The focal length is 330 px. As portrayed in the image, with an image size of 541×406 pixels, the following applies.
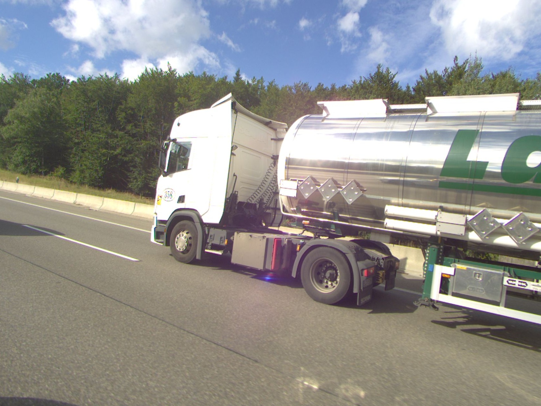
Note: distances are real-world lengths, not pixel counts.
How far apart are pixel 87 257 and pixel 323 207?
200 inches

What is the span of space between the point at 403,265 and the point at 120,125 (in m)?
73.1

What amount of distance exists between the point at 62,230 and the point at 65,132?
2645 inches

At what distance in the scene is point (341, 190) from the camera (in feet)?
19.2

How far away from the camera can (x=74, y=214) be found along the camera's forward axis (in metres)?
17.3

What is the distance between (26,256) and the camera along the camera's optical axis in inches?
265

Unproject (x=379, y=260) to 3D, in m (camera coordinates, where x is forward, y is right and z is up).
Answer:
(5.37, 1.79, -0.91)

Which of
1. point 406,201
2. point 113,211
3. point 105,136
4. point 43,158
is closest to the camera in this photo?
point 406,201

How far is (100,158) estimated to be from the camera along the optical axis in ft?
198

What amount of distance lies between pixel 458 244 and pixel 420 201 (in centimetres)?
96

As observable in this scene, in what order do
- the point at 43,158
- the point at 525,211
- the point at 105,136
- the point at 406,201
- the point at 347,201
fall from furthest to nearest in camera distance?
the point at 43,158, the point at 105,136, the point at 347,201, the point at 406,201, the point at 525,211

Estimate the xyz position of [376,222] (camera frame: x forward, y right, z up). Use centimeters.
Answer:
(569, 184, -32)

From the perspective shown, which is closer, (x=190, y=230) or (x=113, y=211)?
(x=190, y=230)

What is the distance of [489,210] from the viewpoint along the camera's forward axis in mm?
4678

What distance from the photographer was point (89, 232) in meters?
11.5

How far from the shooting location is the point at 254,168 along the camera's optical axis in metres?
6.95

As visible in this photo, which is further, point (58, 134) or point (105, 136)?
point (58, 134)

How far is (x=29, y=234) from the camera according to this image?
933cm

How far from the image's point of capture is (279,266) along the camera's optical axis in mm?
6481

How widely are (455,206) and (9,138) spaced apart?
259 ft

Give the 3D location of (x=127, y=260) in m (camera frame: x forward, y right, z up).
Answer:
(7.47, -3.12, -1.20)

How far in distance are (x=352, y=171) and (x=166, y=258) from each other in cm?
508

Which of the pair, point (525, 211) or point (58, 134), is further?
point (58, 134)
